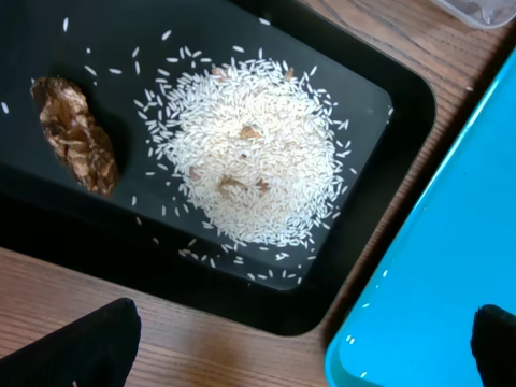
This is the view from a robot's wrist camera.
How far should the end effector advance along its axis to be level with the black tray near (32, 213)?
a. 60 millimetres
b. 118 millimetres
b.
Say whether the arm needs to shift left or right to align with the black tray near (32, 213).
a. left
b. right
a.
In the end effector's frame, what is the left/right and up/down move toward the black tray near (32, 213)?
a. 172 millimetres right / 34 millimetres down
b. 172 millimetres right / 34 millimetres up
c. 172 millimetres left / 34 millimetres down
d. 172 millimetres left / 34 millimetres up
c.
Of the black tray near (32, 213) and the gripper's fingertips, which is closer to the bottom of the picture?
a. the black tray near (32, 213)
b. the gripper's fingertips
b.
